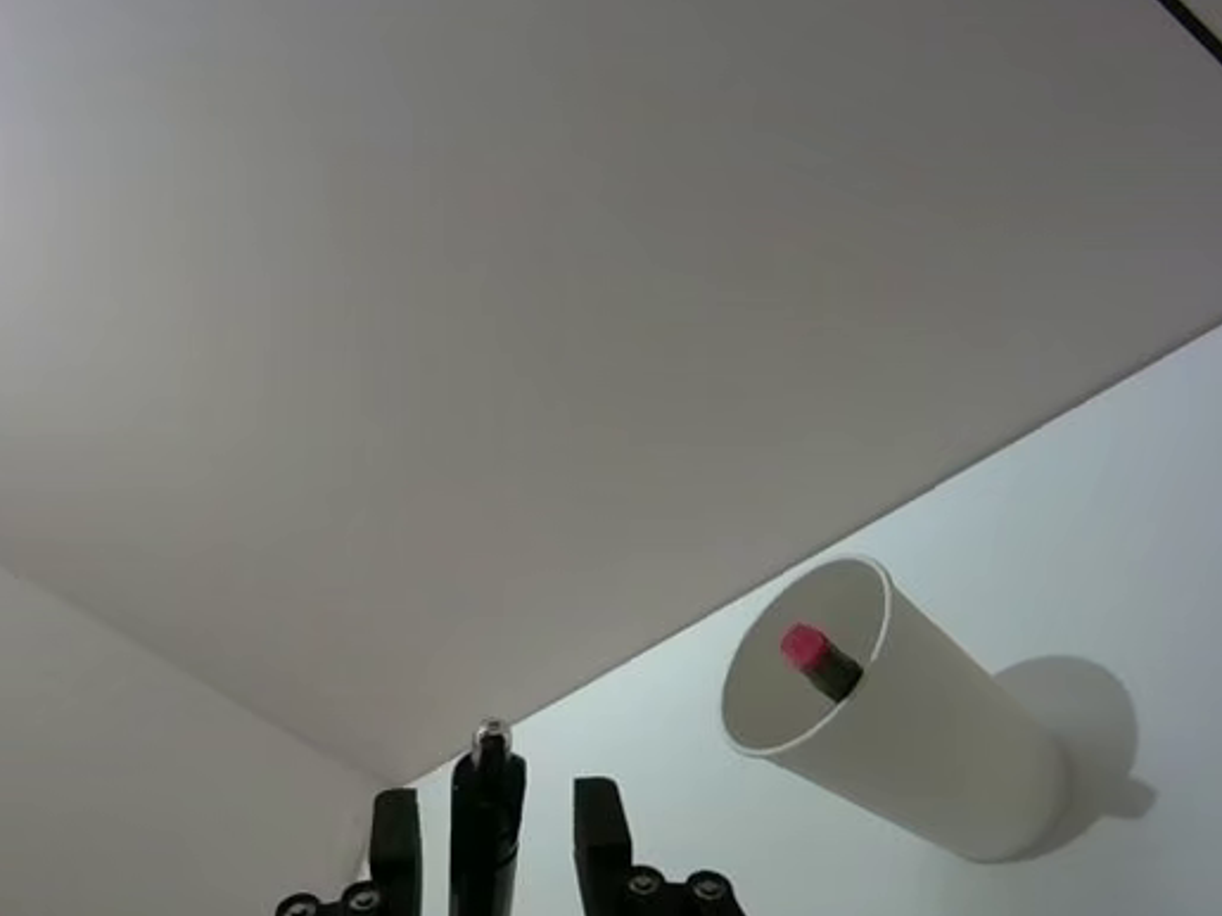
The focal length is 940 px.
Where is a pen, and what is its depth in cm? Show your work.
Position in the image: (485, 874)
Opposite edges: (451, 863), (515, 865)
Span in pixels = √((515 - 451)² + (865 - 863)²) = 64 px
Actual span ≈ 1.1 cm
Depth = focal length · actual span / span in pixels = 940 · 1.1 / 64 = 16.2 cm
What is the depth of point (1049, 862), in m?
0.350
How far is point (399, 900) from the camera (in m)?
0.155
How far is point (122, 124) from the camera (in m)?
0.514
